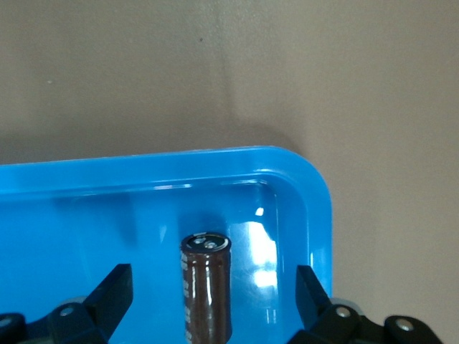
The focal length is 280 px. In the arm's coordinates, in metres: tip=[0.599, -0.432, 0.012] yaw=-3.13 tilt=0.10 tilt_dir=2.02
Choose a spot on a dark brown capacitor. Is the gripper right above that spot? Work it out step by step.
Dark brown capacitor: pixel (206, 256)
Where the gripper would land: (214, 280)
Offset right in the image ≈ -0.003 m
Offset up in the image ≈ 0.021 m
Image right, in the arm's axes = (cos(yaw), sin(yaw)) = (cos(-3.13), sin(-3.13)) = (-1.000, -0.012)
Image up, in the arm's axes = (-sin(yaw), cos(yaw)) = (0.012, -1.000)
Move = offset right · image right + offset up · image up = -0.003 · (-1.000, -0.012) + 0.021 · (0.012, -1.000) = (0.003, -0.021) m
New position = tip + move = (0.599, -0.432) + (0.003, -0.021) = (0.602, -0.453) m
Distance to move = √(0.003² + (-0.021)²) = 0.021 m
Lined up (within 0.02 m)? 0.021 ≥ 0.02, so no
